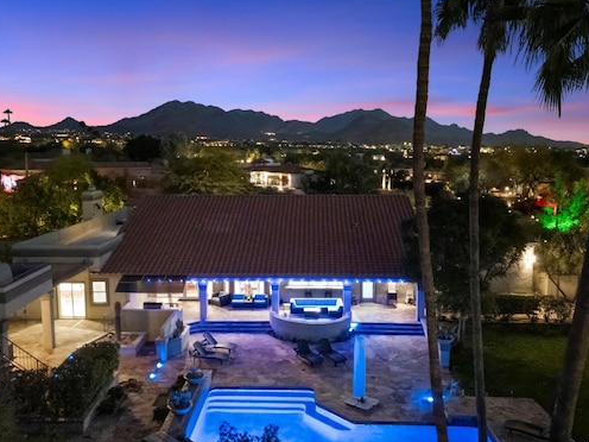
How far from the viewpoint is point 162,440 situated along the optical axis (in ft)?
47.2

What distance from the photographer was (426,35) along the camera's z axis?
1177cm

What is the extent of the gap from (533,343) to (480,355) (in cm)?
1379

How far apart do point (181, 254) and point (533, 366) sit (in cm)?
1608

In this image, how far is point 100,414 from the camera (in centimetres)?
1612

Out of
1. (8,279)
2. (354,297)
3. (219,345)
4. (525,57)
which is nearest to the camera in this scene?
(525,57)

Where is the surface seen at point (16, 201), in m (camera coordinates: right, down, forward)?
(-17.91, -1.26, 34.83)

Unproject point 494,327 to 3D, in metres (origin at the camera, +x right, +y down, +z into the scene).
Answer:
(10.02, 5.33, 27.45)

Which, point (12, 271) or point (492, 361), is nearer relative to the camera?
point (12, 271)

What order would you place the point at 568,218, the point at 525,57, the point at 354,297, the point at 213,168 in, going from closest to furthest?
1. the point at 525,57
2. the point at 354,297
3. the point at 568,218
4. the point at 213,168

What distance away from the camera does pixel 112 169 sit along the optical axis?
2789 inches

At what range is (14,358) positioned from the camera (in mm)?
17306

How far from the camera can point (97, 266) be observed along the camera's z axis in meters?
23.5

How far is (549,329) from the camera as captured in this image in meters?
26.7

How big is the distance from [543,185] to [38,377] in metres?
70.0

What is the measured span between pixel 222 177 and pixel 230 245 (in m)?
30.4

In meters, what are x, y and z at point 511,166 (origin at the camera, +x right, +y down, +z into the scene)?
(28.90, -7.20, 73.16)

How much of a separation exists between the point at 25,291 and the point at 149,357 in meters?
5.61

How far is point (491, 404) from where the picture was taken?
18.0 m

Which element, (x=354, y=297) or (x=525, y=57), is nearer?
(x=525, y=57)

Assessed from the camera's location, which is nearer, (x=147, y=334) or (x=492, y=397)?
(x=492, y=397)

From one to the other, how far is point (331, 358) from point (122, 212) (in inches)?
657

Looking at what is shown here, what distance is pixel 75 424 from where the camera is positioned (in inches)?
583
